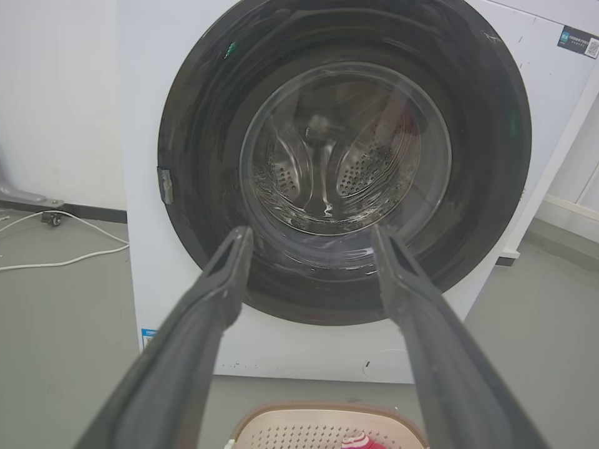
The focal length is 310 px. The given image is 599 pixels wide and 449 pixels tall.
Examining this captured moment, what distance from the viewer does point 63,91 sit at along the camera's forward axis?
2.972 ft

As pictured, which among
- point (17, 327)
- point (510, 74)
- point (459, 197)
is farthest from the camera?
point (17, 327)

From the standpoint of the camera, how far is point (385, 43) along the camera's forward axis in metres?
0.344

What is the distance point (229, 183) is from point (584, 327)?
1295mm

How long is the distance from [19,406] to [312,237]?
61.5cm

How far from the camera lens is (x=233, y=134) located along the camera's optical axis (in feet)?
1.338

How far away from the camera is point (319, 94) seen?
0.415 meters

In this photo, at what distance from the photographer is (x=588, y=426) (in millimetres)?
663

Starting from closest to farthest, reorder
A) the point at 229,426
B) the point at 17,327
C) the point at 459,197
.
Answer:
the point at 459,197 → the point at 229,426 → the point at 17,327

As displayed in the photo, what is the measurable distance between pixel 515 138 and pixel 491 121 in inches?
1.58

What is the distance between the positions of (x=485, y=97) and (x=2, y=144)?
1.332 meters

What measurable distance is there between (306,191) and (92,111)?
2.682ft

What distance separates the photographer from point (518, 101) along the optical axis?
1.154 feet

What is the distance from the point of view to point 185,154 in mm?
394

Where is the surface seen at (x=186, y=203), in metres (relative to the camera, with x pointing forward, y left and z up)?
(0.424, 0.153, 0.028)

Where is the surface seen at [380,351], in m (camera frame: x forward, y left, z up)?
(0.623, -0.166, -0.260)

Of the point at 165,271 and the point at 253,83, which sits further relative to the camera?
the point at 165,271

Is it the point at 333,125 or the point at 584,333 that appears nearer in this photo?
the point at 333,125

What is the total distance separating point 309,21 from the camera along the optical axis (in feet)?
1.076

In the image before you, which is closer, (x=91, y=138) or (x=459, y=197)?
(x=459, y=197)

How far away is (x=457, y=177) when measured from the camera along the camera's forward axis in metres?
0.427

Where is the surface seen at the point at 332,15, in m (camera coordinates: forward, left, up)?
(0.324, -0.036, 0.228)

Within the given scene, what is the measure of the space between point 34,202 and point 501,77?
1332mm
